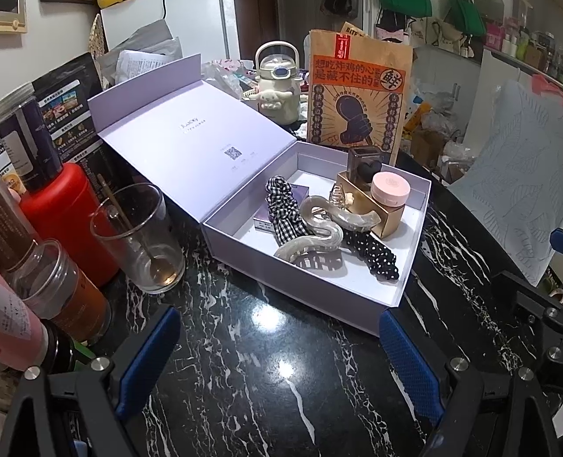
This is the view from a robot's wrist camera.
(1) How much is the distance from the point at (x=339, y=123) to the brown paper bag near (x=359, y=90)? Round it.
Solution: Approximately 0.06 meters.
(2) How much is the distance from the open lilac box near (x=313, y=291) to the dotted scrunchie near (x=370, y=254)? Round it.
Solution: Approximately 0.09 meters.
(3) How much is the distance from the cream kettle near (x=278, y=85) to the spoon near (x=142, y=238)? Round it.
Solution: Approximately 0.44 meters.
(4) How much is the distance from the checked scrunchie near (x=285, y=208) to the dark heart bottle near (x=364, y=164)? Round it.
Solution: Approximately 0.11 meters.
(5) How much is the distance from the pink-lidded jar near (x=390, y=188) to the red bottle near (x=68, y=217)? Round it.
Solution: Approximately 0.37 meters.
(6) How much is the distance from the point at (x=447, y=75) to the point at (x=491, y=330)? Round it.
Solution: Approximately 2.30 meters.
